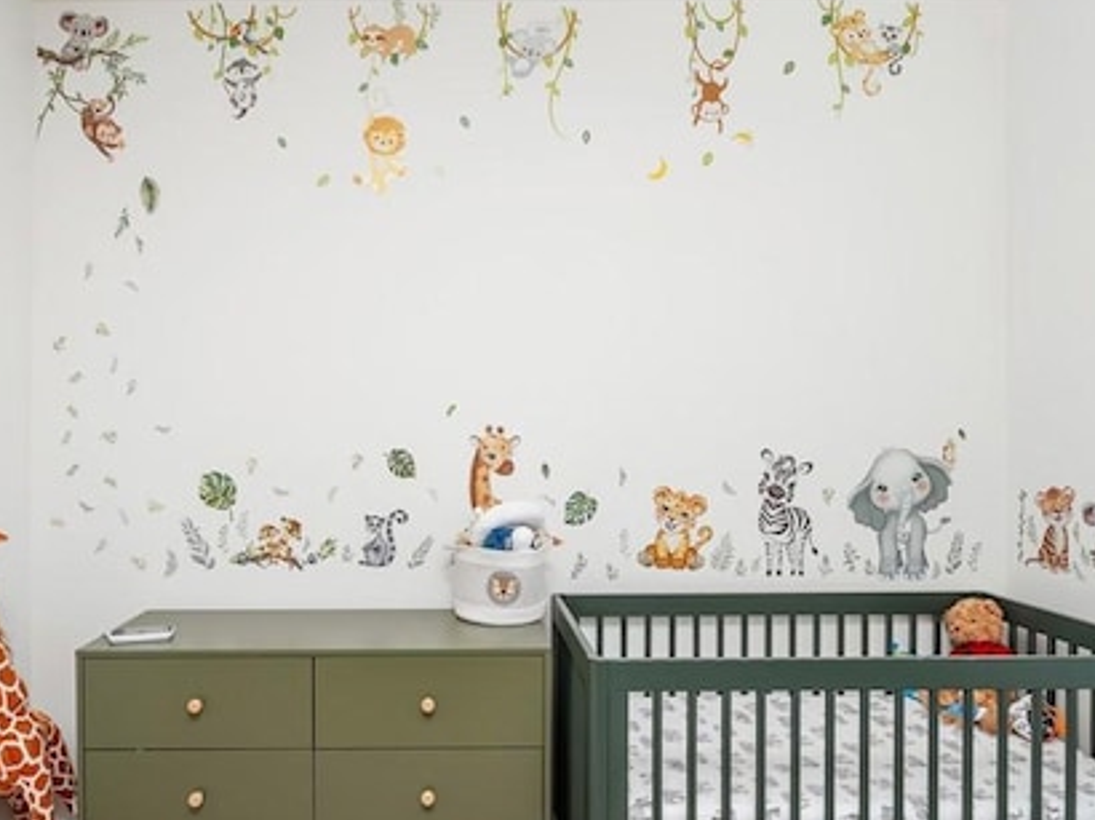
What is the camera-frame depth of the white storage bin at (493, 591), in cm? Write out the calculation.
Opposite edges: (449, 586), (549, 586)
True size parallel to the image plane ≈ 25.3 cm
Apparent size = 549 - 449 = 100 px
Focal length ≈ 1000 px
Distance from the camera = focal length × true size / apparent size = 1000 × 25.3 / 100 = 253.0 cm
